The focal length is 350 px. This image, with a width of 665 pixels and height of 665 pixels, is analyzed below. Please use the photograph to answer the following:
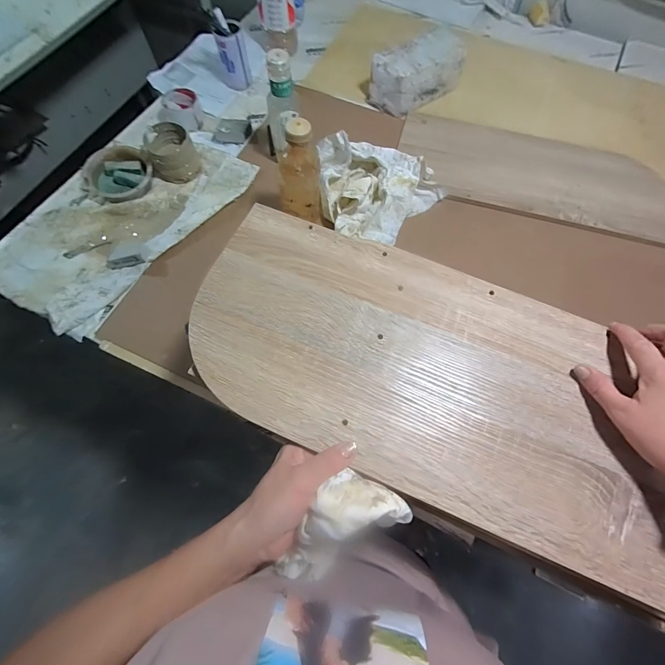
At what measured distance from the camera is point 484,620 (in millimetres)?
1249

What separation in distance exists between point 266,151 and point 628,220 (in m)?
0.788

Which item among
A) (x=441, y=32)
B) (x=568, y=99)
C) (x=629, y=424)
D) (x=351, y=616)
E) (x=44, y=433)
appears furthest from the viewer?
(x=44, y=433)

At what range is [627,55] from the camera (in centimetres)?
95.1

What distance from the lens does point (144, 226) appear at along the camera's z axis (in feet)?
2.350

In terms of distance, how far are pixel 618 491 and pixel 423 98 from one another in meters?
0.869

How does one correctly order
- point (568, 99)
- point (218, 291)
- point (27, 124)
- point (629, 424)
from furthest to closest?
point (27, 124), point (568, 99), point (218, 291), point (629, 424)

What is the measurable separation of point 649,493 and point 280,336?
37.1 centimetres

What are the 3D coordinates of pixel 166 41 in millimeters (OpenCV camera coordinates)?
(-787, -1386, 1648)

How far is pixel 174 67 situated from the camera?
2.951 feet

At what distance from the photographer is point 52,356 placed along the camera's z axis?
1.531 meters

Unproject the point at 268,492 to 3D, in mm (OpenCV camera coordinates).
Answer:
(-54, 135, 294)

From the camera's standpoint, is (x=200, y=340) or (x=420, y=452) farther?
(x=200, y=340)

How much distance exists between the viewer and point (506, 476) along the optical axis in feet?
1.020

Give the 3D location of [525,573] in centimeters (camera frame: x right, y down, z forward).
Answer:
(69.8, 86.8, 124.0)

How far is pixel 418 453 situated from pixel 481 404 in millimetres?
82

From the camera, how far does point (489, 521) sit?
299 millimetres

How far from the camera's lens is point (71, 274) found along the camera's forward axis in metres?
0.667

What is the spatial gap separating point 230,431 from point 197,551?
4.401 feet

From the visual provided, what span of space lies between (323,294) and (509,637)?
1.538 meters

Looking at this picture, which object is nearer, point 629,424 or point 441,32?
point 629,424

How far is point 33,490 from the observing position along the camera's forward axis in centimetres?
142.2

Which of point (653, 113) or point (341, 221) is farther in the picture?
point (653, 113)
